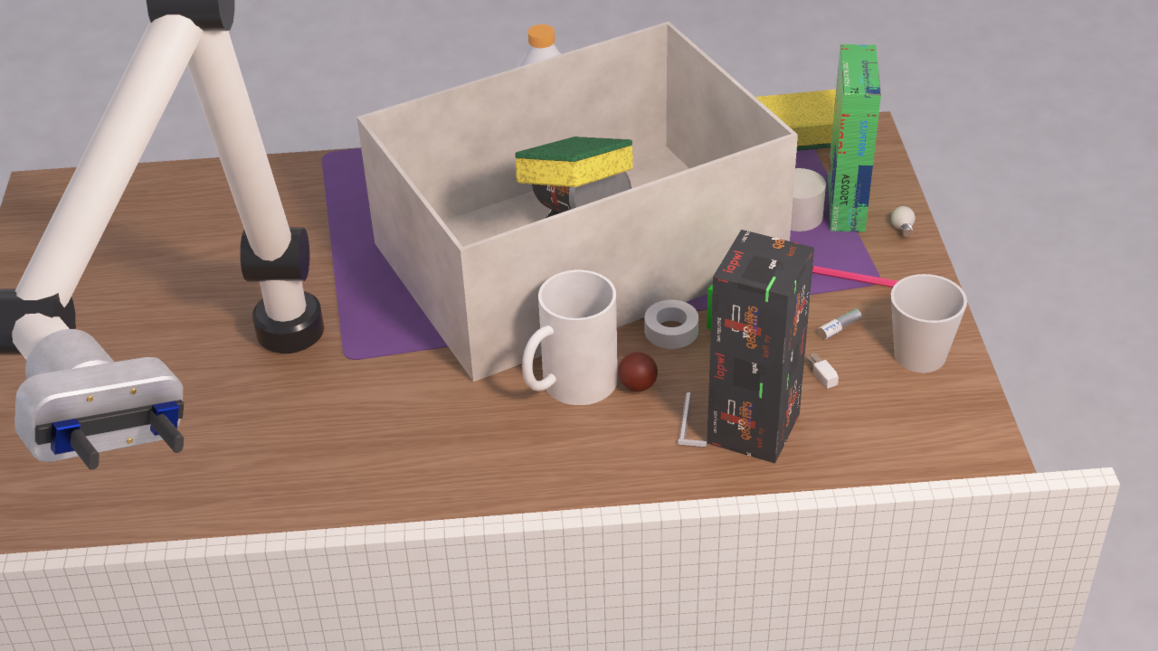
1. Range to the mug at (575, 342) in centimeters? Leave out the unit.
154
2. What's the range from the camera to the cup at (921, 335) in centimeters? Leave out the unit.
157
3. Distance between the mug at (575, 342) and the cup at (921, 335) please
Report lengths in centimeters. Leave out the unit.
34
